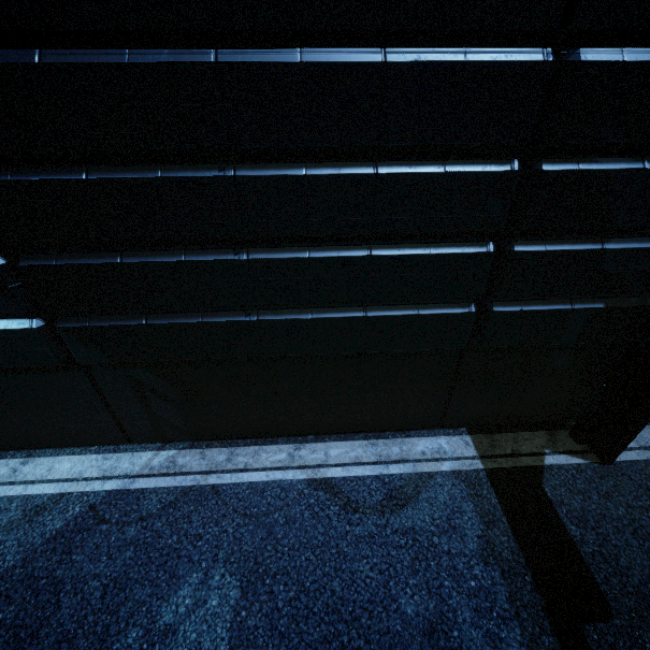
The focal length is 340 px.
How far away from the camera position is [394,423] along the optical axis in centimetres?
666

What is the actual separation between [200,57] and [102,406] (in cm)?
549

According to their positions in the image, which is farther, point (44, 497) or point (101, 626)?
point (44, 497)

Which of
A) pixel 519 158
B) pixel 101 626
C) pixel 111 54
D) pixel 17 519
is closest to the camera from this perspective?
pixel 111 54

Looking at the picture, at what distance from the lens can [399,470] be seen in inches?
243

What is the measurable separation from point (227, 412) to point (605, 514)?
6.52 meters

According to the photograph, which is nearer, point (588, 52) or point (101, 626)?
point (588, 52)

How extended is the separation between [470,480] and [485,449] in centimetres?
78

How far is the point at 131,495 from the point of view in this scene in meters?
5.87

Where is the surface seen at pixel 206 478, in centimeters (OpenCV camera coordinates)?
(-209, 272, 610)

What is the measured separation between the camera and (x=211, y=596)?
4.74m

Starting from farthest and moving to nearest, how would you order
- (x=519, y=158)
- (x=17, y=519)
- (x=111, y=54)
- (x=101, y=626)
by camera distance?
(x=17, y=519) > (x=101, y=626) > (x=519, y=158) > (x=111, y=54)

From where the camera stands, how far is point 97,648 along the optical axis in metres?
4.34

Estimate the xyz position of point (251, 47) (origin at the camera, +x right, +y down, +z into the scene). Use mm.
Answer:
(-702, -2668, 3327)

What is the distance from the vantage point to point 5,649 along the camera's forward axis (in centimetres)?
435

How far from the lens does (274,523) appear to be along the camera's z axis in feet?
18.0

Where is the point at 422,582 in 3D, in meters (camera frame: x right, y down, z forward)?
(1.38, 3.64, 4.83)

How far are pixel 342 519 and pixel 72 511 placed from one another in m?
4.42

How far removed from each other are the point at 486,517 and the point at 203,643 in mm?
4393

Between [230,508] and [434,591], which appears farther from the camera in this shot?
[230,508]

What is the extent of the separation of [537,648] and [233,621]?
3875 mm

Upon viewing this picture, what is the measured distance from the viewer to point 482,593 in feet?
15.5

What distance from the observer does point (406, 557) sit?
16.7 feet
